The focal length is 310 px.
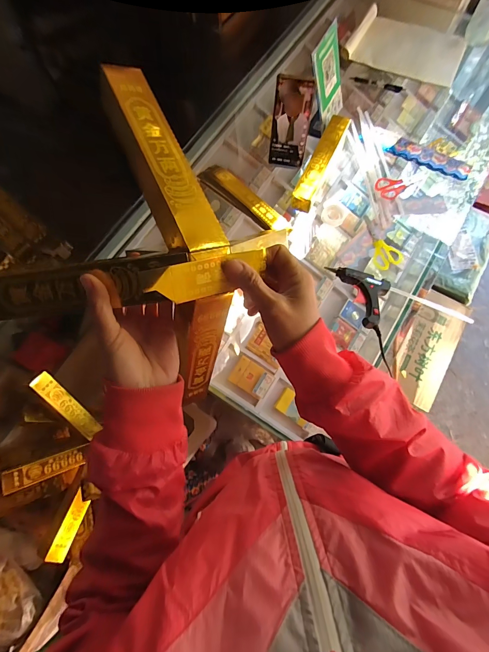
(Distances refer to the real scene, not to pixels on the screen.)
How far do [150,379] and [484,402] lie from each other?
1.440m

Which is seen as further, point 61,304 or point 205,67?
point 205,67

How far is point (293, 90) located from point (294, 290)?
49.6 centimetres

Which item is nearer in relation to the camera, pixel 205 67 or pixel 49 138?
pixel 205 67

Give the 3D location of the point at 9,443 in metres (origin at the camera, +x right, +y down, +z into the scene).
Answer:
(-0.589, 0.294, 0.776)

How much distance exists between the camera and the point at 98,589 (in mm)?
272

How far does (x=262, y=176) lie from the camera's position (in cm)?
74.5

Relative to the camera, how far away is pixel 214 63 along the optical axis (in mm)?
1058

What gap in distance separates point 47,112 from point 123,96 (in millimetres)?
1987

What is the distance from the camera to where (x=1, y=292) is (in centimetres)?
29.3

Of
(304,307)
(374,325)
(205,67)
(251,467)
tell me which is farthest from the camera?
(205,67)

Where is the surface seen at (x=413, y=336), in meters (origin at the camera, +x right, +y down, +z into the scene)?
(0.428, 0.026, 0.787)

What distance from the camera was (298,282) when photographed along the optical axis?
11.29 inches

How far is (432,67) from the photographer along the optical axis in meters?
0.746

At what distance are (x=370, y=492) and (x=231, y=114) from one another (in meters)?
0.826

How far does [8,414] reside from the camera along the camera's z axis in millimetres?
762

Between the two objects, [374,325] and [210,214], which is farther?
[374,325]

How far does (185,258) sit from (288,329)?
0.110m

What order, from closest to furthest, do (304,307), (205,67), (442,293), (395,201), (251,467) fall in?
(304,307) → (251,467) → (395,201) → (442,293) → (205,67)

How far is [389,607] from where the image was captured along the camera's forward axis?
6.81 inches

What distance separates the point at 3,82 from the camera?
1.592m

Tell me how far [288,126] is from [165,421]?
611mm

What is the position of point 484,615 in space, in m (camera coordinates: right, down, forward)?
(0.132, 0.159, 0.171)
